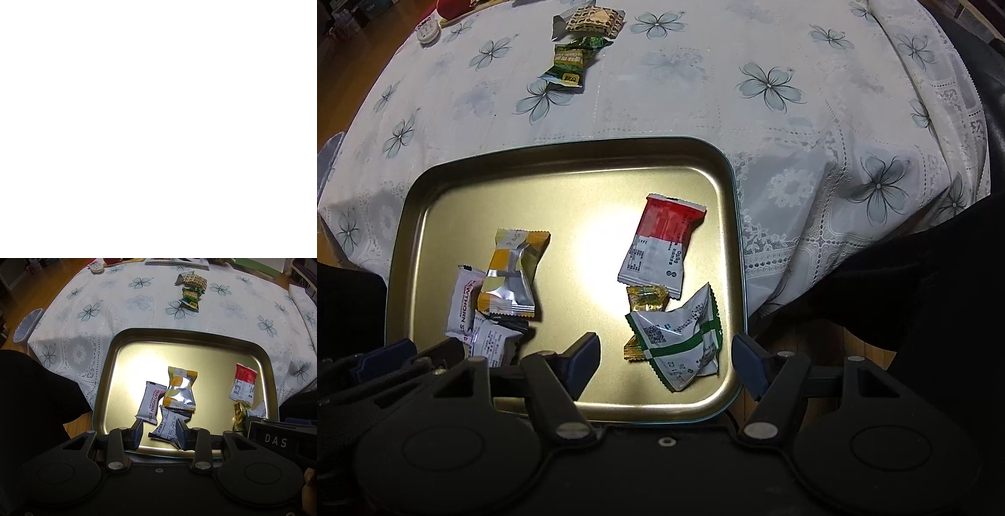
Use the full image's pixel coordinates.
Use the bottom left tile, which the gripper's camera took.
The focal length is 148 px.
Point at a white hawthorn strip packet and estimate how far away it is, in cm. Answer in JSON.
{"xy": [150, 402], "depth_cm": 22.8}
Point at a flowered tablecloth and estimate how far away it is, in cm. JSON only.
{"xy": [111, 307], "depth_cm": 33.0}
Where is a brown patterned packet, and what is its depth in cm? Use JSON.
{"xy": [195, 281], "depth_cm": 33.4}
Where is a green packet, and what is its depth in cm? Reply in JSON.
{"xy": [191, 296], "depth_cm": 30.3}
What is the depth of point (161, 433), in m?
0.203
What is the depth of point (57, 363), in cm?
33.6
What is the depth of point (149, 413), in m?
0.224
